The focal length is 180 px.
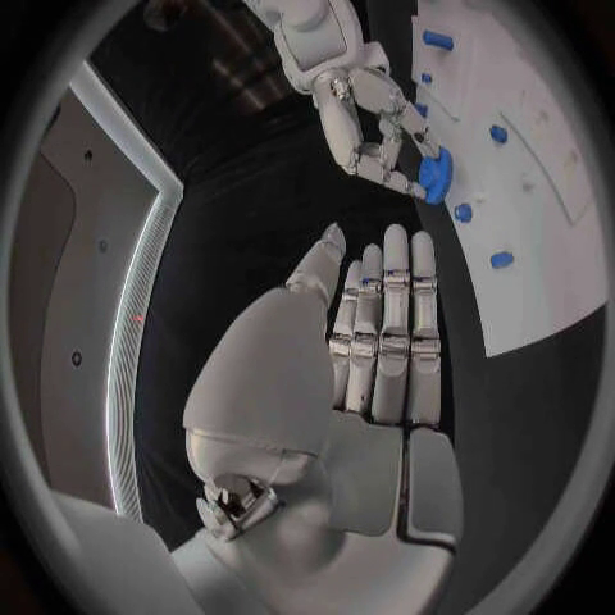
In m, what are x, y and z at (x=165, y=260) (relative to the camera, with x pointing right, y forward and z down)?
(-1.102, 1.066, -0.295)

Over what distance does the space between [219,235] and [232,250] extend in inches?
6.91

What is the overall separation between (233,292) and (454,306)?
0.80 metres

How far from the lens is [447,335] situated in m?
0.26

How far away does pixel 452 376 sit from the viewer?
244 mm

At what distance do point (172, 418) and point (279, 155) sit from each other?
4.557ft

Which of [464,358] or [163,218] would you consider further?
[163,218]

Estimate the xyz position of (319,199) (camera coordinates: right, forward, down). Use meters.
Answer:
(0.044, 0.761, -0.406)

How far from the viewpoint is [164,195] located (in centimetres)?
115.9

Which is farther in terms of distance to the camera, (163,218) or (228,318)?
(163,218)

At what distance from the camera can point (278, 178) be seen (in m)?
0.91

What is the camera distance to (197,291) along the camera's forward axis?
33.32 inches

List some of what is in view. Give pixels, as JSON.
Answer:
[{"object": "gear", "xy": [436, 173]}]

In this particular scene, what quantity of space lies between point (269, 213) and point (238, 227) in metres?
0.19

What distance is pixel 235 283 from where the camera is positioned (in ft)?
2.56

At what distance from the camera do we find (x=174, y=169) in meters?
1.24

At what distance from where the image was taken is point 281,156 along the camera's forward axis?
967mm
